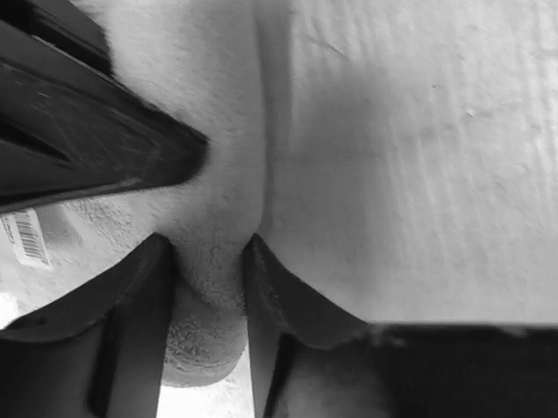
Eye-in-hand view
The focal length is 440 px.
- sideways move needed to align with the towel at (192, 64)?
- 0.3 centimetres to the left.
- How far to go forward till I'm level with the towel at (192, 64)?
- 1.2 centimetres.
